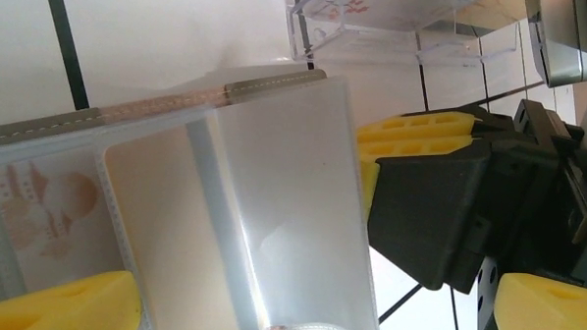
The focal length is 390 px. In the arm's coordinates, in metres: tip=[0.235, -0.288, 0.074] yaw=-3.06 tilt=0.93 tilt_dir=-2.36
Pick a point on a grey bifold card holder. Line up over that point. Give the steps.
Grey bifold card holder: pixel (219, 192)
Spot straight below the gripper: (202, 258)
Error right in the image ≈ 0.007 m
Error up in the image ≈ 0.023 m
Image right, in the arm's axes = (cos(yaw), sin(yaw)) = (cos(-3.06), sin(-3.06)) = (-0.997, -0.082)
Image up, in the arm's axes = (-sin(yaw), cos(yaw)) = (0.082, -0.997)
Move = error right × image right + error up × image up = 0.007 × (-0.997, -0.082) + 0.023 × (0.082, -0.997) = (-0.005, -0.024) m
New position = tip + move = (0.235, -0.288) + (-0.005, -0.024) = (0.230, -0.312) m
Distance to move = √((-0.005)² + (-0.024)²) = 0.025 m
Lined up already (within 0.02 m)? 0.025 ≥ 0.02, so no
